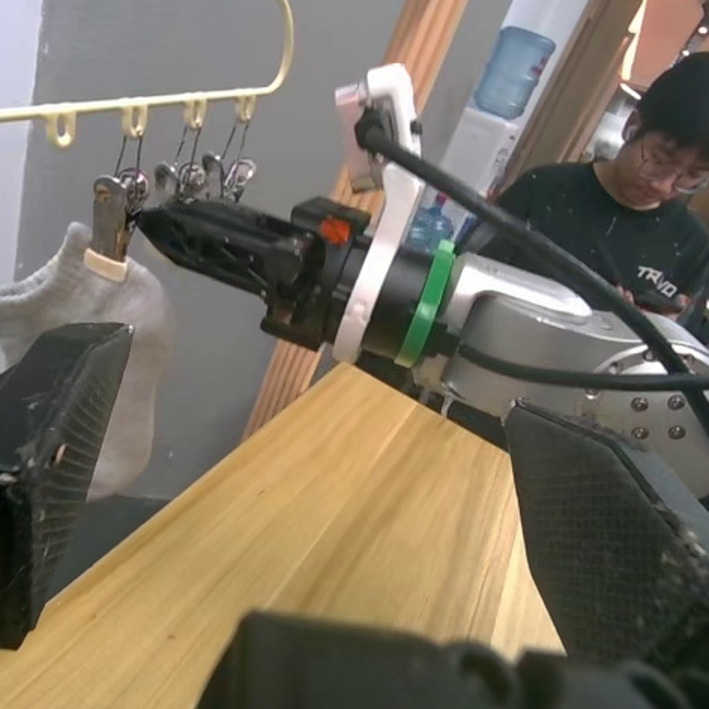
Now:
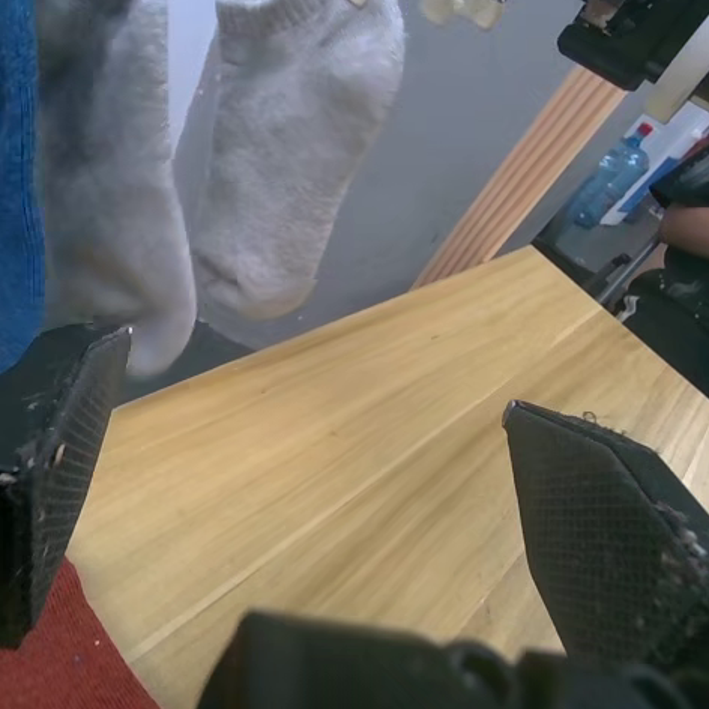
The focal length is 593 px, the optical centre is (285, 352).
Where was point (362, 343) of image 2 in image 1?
[193, 521]
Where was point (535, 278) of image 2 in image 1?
[351, 394]
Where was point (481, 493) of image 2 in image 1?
hidden
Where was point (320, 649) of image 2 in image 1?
on the gripper
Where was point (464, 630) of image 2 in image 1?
out of view
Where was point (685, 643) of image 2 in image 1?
on the gripper
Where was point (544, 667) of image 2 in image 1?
on the gripper
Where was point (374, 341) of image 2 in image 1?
[205, 515]
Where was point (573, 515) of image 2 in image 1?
on the gripper
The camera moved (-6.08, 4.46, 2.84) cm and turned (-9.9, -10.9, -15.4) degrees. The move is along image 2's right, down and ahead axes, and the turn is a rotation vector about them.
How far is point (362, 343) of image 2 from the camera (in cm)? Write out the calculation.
In image 1: (193, 521)
Lens distortion: small
Corrected for the turn = (193, 521) rotated by (9.9, 10.9, 15.4) degrees = (280, 399)
Parallax in x = 280 - 362 = -82 px
Pixels from centre = 280 - 285 = -5 px
Depth = (focal length * move right - pixels from centre * move ahead) / parallax = (593 * (-6.08) - (-5) * 2.84) / (-82) = (-3605.44 - (-14.2)) / (-82) = -3591.24 / (-82) = 43.8 cm
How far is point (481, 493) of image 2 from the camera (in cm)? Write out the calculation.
In image 1: hidden, so can't triangulate
Depth: about 34.9 cm
